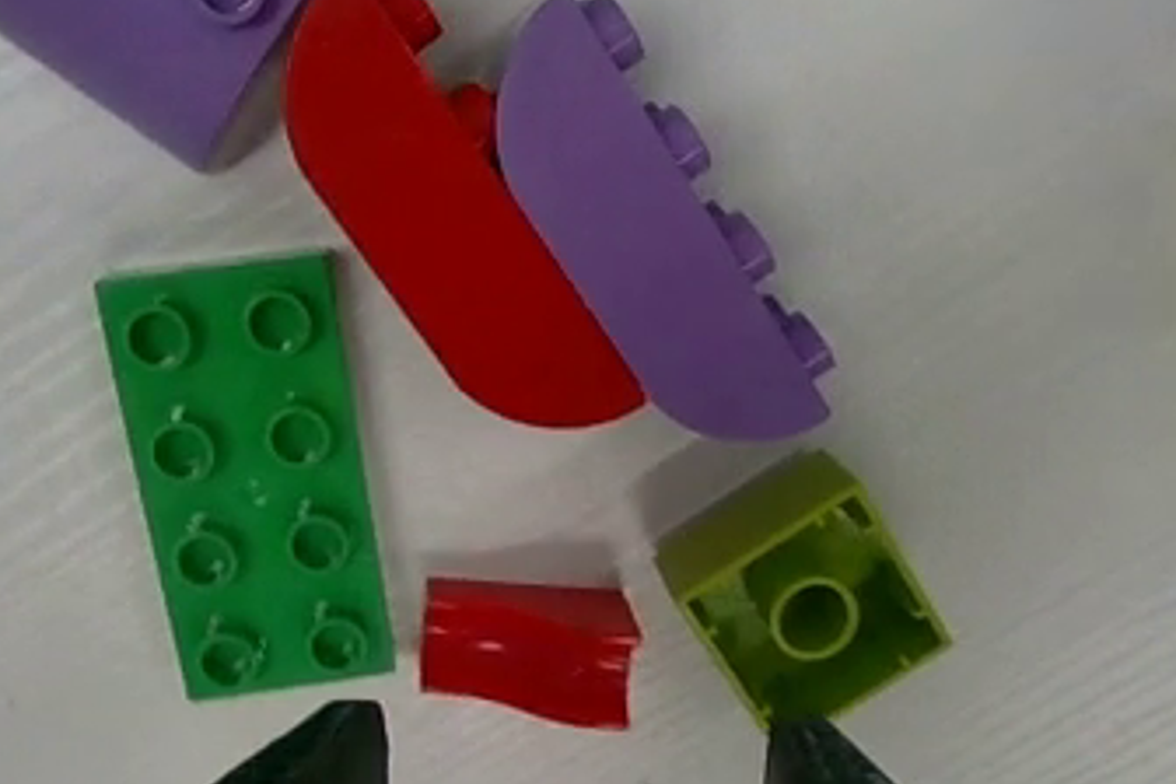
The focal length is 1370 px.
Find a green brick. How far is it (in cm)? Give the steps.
Pixel: (229, 365)
Endpoints: (211, 267), (284, 688)
Apparent size = sqrt((284 - 211)^2 + (688 - 267)^2) = 427 px
Physical size ≈ 6.2 cm
Depth = focal length * physical size / apparent size = 1370 * 6.2 / 427 = 19.9 cm
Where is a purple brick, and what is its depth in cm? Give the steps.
Pixel: (603, 166)
Endpoints: (523, 30), (779, 440)
Apparent size = sqrt((779 - 523)^2 + (440 - 30)^2) = 483 px
Physical size ≈ 6.0 cm
Depth = focal length * physical size / apparent size = 1370 * 6.0 / 483 = 17.0 cm
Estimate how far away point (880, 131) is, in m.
0.20
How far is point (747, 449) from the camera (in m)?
0.21
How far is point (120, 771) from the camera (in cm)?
21.6
